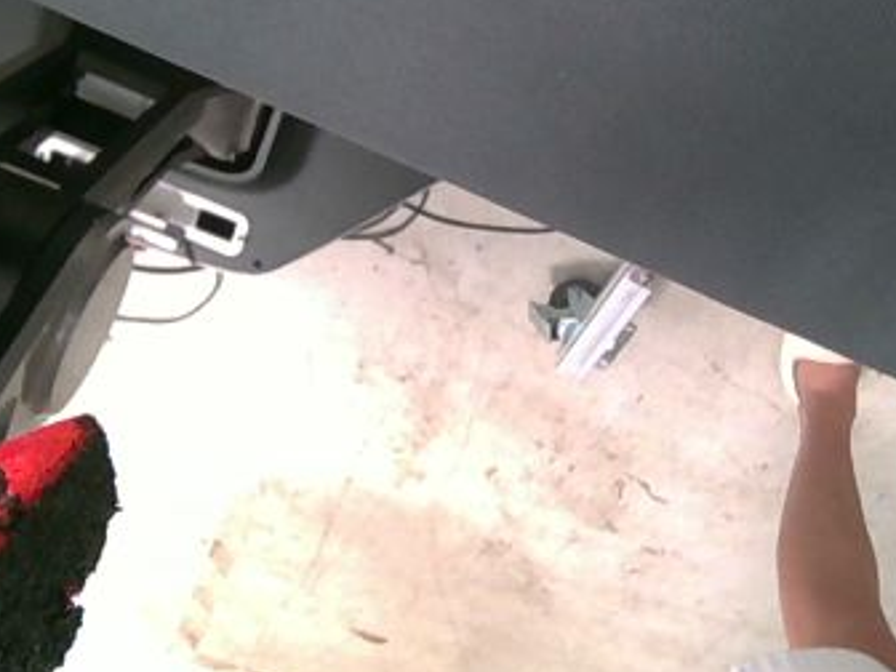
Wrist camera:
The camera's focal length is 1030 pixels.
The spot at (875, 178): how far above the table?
approx. 0.0 cm
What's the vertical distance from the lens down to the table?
approx. 19.3 cm
